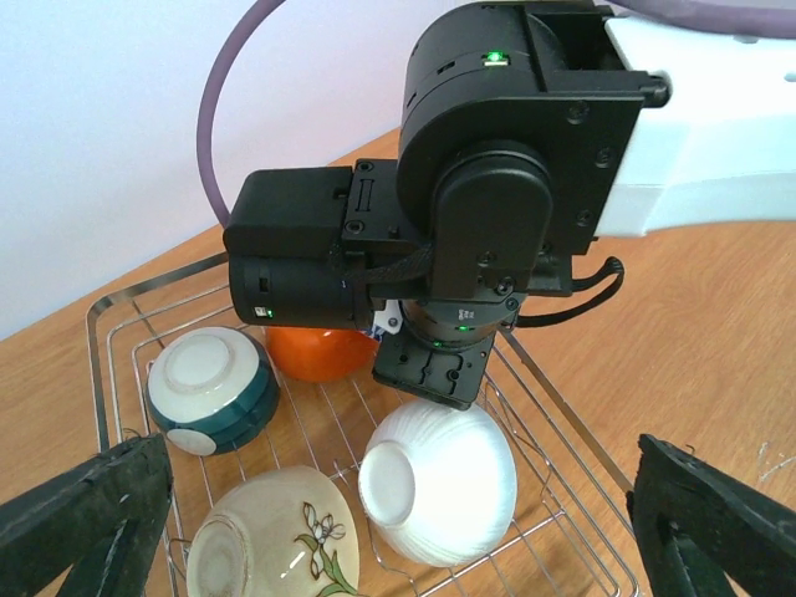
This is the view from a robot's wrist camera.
- how far should the hand go to the side and up or down to be in front of the white bowl at pixel (438, 473)
A) 0.02 m to the right, 0.16 m down
B) 0.02 m to the right, 0.16 m up
C) 0.02 m to the left, 0.16 m up
D) 0.02 m to the left, 0.16 m down
- A
- Where does the rack at pixel (556, 550) sit laterally compared with the fingertips?
A) 0.13 m to the left
B) 0.13 m to the right
- B
- How big a vertical shift, in the gripper's own frame, aims the gripper at the rack at pixel (556, 550)?
A) 0.28 m up
B) 0.28 m down
- B
